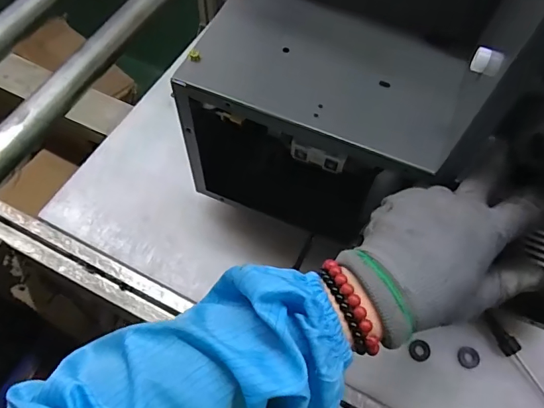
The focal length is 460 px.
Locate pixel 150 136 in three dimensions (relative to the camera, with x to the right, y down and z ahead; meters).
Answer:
(-0.155, -0.086, 0.592)

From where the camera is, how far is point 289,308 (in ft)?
0.904

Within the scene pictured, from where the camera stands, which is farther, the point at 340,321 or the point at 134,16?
the point at 134,16

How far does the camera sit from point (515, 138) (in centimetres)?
31.7

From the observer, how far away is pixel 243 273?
28.6cm

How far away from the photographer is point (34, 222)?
54.2 centimetres

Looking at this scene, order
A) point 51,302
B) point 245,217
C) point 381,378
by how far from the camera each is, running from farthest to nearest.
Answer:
1. point 51,302
2. point 245,217
3. point 381,378

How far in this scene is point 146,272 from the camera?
517 mm

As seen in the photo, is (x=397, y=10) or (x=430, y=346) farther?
(x=430, y=346)

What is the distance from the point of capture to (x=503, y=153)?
323 millimetres

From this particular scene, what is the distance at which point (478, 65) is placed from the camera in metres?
0.299

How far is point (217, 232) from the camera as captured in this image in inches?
20.80

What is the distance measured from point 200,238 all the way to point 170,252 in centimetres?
3.7

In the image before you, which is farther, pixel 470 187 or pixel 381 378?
pixel 381 378

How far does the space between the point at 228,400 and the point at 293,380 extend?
1.73 inches

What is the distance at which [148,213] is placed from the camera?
21.53 inches

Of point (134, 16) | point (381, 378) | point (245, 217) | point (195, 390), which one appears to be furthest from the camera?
point (134, 16)

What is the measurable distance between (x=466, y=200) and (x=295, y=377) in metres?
0.158

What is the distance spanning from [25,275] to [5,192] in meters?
0.614

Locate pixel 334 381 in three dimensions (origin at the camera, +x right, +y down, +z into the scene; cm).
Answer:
(3.7, 10.3, 26.6)

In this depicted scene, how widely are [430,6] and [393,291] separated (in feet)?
0.836

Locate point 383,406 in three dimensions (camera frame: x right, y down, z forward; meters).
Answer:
(0.112, 0.204, 0.459)

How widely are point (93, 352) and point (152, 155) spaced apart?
321 mm
